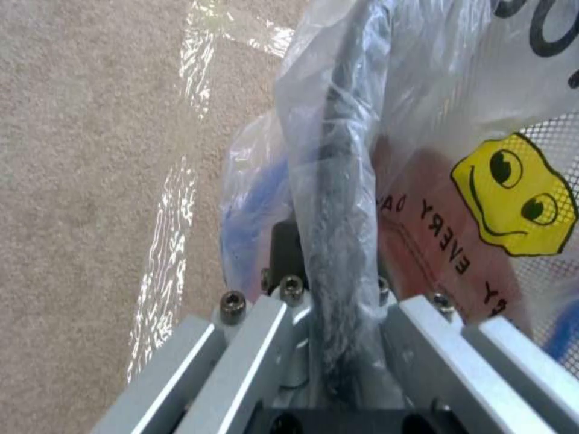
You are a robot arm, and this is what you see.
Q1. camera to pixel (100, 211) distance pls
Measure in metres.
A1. 0.291 metres, roughly.

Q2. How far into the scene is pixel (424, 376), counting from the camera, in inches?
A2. 3.0 inches, roughly.

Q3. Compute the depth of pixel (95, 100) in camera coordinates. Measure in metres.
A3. 0.314 metres or so.

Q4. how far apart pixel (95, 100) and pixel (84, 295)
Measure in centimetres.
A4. roughly 15.4 centimetres

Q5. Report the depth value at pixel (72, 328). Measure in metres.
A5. 0.262 metres, roughly.

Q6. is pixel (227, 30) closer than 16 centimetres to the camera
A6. no

